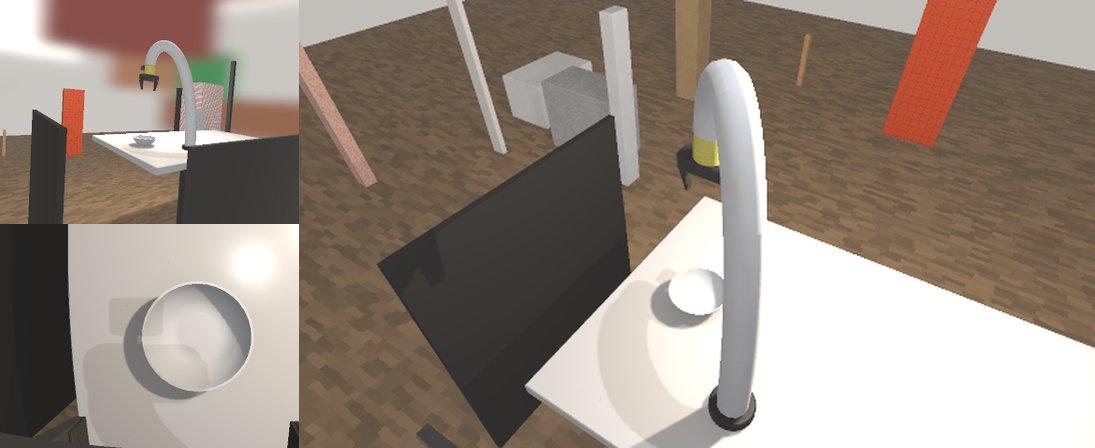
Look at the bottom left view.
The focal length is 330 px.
Prompt: I need to know if the bowl located at (198, 336) is closer than 200 mm to the camera.
Response: no

Prompt: Determine the distance from the bowl located at (198, 336) to the spot at pixel (199, 370).
Response: 45 mm

Prompt: How far is the spot at pixel (281, 231) from where the picture was taken?
Response: 388 mm

